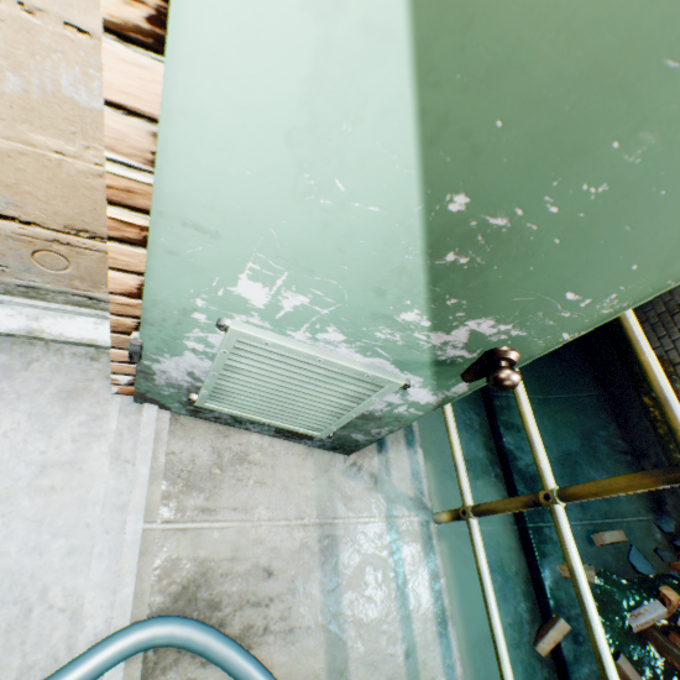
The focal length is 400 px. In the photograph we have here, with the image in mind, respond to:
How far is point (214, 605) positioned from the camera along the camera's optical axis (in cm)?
148

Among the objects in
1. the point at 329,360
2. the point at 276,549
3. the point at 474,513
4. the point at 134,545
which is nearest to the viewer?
the point at 329,360

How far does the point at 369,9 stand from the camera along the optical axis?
54 cm

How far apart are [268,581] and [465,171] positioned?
5.47 ft

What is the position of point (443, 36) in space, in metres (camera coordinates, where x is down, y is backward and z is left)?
(-0.41, -0.56, -0.14)

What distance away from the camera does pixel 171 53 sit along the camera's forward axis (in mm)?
590

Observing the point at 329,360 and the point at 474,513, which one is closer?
the point at 329,360

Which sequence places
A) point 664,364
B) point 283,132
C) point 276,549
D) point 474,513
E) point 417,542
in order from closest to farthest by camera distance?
point 283,132, point 276,549, point 474,513, point 417,542, point 664,364

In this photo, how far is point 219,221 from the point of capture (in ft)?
2.76

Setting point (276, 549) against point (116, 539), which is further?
point (276, 549)

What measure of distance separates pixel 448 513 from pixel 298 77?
200cm

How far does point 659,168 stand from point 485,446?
360 cm

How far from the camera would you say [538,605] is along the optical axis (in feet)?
10.8

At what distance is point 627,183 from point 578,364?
4.48m

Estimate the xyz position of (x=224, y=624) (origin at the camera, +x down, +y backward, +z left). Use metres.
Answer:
(1.11, -1.46, 0.45)

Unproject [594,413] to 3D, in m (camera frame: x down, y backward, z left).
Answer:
(0.79, -4.31, -2.68)

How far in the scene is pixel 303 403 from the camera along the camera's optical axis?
1.53 metres

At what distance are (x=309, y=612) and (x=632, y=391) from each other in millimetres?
4149

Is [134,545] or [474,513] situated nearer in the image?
[134,545]

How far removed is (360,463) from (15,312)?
1.70 meters

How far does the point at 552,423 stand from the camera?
423cm

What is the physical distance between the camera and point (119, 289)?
1.08m

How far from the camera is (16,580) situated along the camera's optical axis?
125cm
